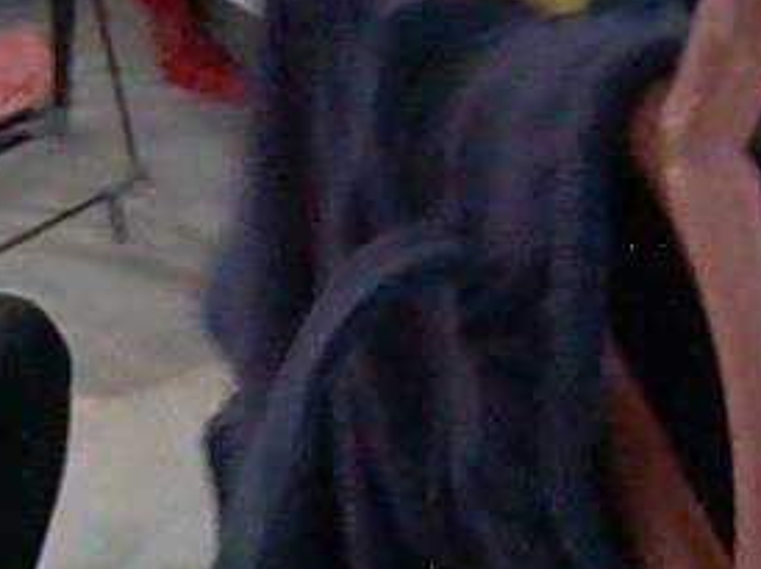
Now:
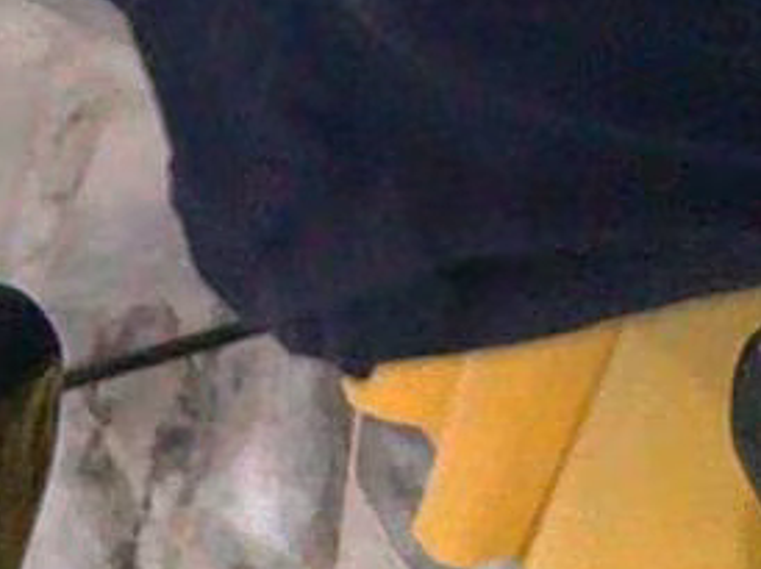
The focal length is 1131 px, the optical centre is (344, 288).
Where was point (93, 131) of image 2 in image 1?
out of view
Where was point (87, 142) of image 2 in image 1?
out of view
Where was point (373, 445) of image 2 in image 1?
out of view
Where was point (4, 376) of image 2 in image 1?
on the gripper
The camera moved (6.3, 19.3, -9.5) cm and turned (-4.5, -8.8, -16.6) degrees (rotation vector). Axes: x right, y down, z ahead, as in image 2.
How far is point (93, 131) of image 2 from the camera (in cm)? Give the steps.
Match in image 1: out of view, so can't triangulate
Depth by eye ≈ 112.5 cm
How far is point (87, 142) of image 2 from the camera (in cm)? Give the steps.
Match in image 1: out of view, so can't triangulate
Depth by eye ≈ 111.6 cm
